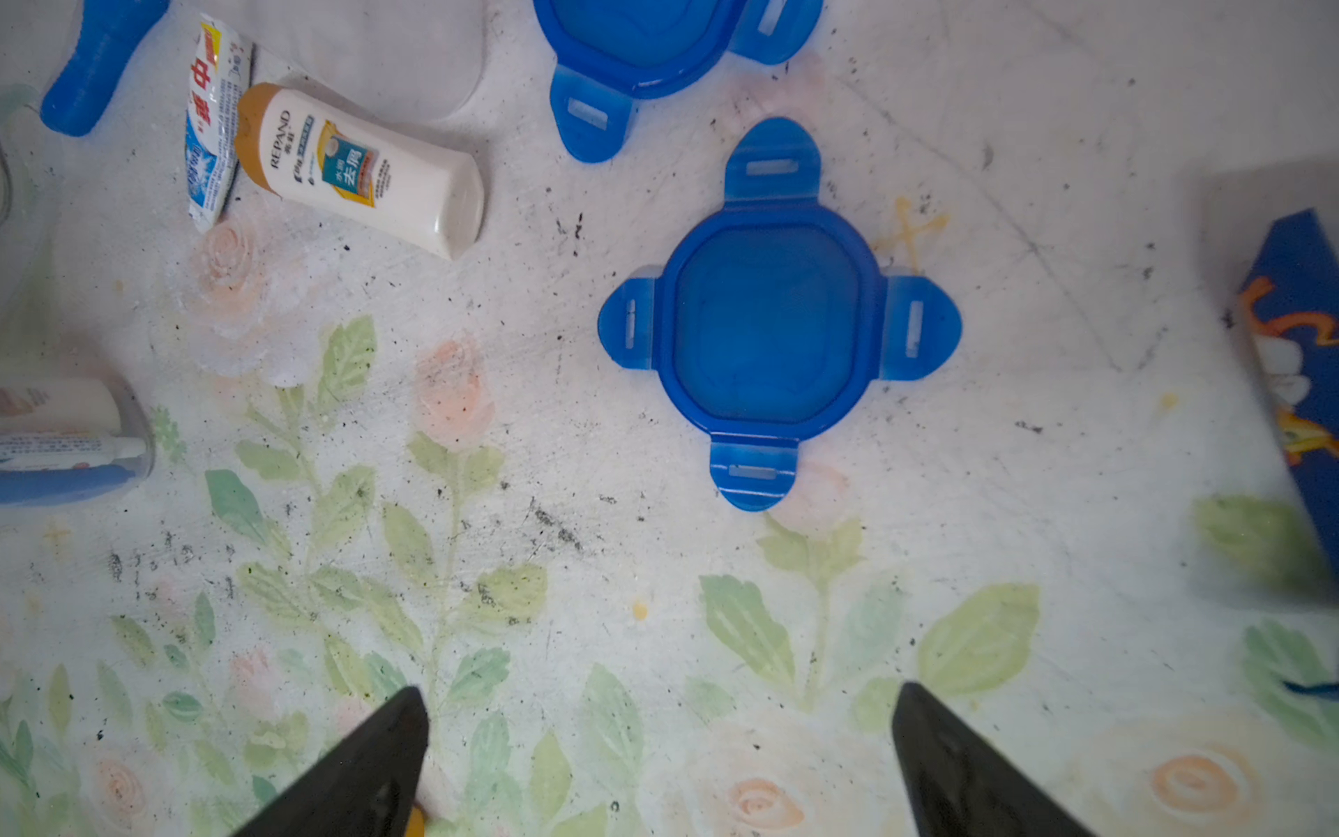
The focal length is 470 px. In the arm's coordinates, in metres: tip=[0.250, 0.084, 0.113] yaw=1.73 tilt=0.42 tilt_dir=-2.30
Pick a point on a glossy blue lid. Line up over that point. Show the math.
Glossy blue lid: at (775, 325)
Where the gripper would land: (729, 530)
Error right in the image: about 0.016 m
Error up in the image: about 0.079 m
Image right, in the arm's axes = (cos(yaw), sin(yaw)) = (cos(1.73), sin(1.73)) = (-0.159, 0.987)
Image up, in the arm's axes = (-sin(yaw), cos(yaw)) = (-0.987, -0.159)
Move = error right * image right + error up * image up = 0.016 * (-0.159, 0.987) + 0.079 * (-0.987, -0.159) = (-0.081, 0.003) m
Goal = tip + move = (0.250, 0.084) + (-0.081, 0.003) = (0.169, 0.087) m
Length of the move = sqrt((-0.081)^2 + 0.003^2) = 0.081 m
Lined up before the move (within 0.02 m)? 0.081 >= 0.02, so no
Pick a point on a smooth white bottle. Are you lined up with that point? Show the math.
Smooth white bottle: at (364, 171)
Where the gripper would land: (729, 530)
Error right in the image: about -0.147 m
Error up in the image: about 0.135 m
Image right, in the arm's axes = (cos(yaw), sin(yaw)) = (cos(1.73), sin(1.73)) = (-0.159, 0.987)
Image up, in the arm's axes = (-sin(yaw), cos(yaw)) = (-0.987, -0.159)
Move = error right * image right + error up * image up = -0.147 * (-0.159, 0.987) + 0.135 * (-0.987, -0.159) = (-0.110, -0.167) m
Goal = tip + move = (0.250, 0.084) + (-0.110, -0.167) = (0.140, -0.083) m
Length of the move = sqrt((-0.110)^2 + (-0.167)^2) = 0.200 m
Lined up (within 0.02 m)? 0.200 >= 0.02, so no
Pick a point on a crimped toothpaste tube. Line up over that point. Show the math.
Crimped toothpaste tube: at (210, 116)
Where the gripper would land: (729, 530)
Error right in the image: about -0.252 m
Error up in the image: about 0.173 m
Image right, in the arm's axes = (cos(yaw), sin(yaw)) = (cos(1.73), sin(1.73)) = (-0.159, 0.987)
Image up, in the arm's axes = (-sin(yaw), cos(yaw)) = (-0.987, -0.159)
Move = error right * image right + error up * image up = -0.252 * (-0.159, 0.987) + 0.173 * (-0.987, -0.159) = (-0.131, -0.276) m
Goal = tip + move = (0.250, 0.084) + (-0.131, -0.276) = (0.119, -0.192) m
Length of the move = sqrt((-0.131)^2 + (-0.276)^2) = 0.306 m
Lined up before the move (within 0.02 m)? 0.306 >= 0.02, so no
